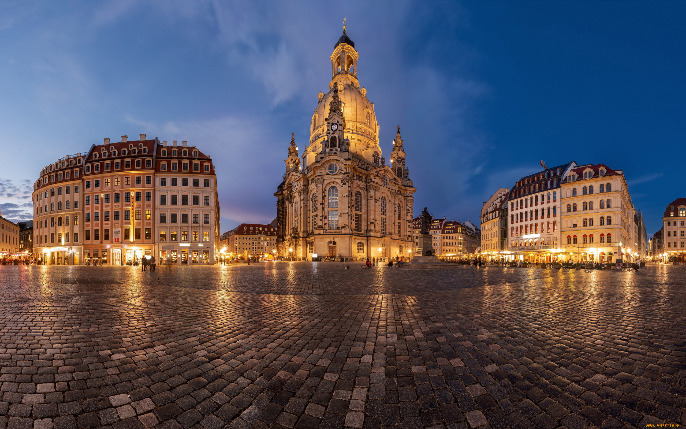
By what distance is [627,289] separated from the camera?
43.8 feet

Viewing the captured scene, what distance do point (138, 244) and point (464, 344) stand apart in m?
56.1

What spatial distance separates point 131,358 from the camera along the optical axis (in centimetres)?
446

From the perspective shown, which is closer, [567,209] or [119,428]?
[119,428]

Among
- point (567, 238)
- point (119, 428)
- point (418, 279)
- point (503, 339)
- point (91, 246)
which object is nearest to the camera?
point (119, 428)

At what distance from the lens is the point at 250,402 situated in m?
3.19

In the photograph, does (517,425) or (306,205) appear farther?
(306,205)

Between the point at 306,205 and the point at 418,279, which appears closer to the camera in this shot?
the point at 418,279

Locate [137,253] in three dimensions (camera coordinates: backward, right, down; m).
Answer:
(-49.00, -32.79, 6.19)

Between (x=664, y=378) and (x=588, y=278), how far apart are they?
66.1ft

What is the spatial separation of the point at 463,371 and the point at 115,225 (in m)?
60.2

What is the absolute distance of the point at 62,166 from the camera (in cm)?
5478

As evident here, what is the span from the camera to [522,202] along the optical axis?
230ft

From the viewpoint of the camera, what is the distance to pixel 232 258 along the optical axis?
62.4 metres

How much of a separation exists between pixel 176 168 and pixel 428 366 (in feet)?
180

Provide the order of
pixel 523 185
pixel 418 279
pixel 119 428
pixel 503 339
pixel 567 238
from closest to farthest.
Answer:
1. pixel 119 428
2. pixel 503 339
3. pixel 418 279
4. pixel 567 238
5. pixel 523 185

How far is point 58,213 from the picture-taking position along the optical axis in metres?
52.6

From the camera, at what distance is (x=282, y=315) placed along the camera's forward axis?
24.7 feet

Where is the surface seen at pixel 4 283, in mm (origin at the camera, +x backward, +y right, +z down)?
(-16281, -17957, 3665)

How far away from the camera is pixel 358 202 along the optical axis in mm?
70500

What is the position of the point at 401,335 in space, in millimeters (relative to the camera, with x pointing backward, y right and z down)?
(-5715, 1082, 2246)

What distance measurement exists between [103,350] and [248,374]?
2775mm

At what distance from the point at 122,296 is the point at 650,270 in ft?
158
